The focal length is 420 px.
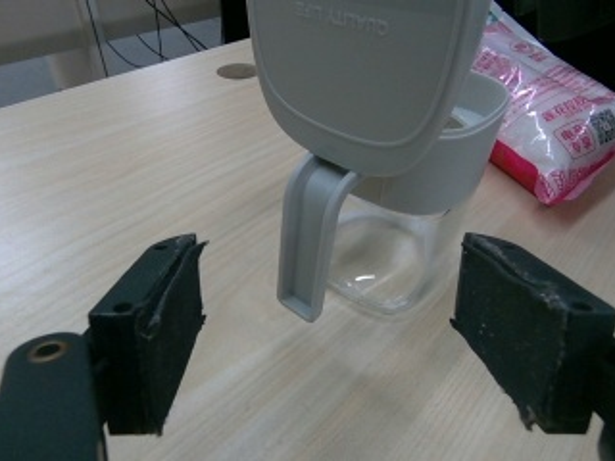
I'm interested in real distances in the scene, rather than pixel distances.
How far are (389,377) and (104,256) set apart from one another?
0.562 feet

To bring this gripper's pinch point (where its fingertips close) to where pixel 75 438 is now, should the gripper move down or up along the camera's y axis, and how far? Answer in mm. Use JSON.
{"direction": "down", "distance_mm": 17}

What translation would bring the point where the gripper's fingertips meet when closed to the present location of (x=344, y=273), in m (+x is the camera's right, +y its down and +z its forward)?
(0.015, 0.017, 0.123)

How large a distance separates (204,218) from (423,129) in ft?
0.590

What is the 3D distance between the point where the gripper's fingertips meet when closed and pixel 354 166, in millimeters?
45

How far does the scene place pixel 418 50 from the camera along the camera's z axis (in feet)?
0.360

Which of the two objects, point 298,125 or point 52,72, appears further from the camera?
point 52,72

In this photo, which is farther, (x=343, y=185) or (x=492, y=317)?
(x=343, y=185)

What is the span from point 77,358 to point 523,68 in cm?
35.0

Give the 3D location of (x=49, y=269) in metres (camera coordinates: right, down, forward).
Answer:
(-0.146, 0.022, 0.230)

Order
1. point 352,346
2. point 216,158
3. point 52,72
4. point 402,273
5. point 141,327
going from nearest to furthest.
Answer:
point 141,327
point 352,346
point 402,273
point 216,158
point 52,72

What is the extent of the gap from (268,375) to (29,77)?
250.1 centimetres

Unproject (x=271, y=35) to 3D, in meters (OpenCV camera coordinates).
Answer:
(-0.012, -0.065, 0.139)

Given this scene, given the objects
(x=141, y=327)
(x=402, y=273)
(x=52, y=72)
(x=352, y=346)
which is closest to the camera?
(x=141, y=327)

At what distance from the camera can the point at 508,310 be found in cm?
8.2

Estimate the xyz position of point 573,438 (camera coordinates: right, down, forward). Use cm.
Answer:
(11.0, 8.6, 17.4)

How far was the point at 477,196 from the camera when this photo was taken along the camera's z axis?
29.9cm

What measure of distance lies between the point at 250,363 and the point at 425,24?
6.04 inches

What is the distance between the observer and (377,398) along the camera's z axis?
18.2 centimetres

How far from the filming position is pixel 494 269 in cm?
8.6

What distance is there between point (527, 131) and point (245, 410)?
0.863 ft

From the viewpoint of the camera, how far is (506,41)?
36.5cm

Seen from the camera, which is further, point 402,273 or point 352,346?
point 402,273

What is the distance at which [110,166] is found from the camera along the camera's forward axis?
31.2 cm

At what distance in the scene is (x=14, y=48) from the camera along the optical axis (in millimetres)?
1329

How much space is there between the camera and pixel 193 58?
0.496m

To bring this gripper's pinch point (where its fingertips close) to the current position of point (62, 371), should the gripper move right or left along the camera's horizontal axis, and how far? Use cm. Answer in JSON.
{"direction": "left", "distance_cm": 4.2}
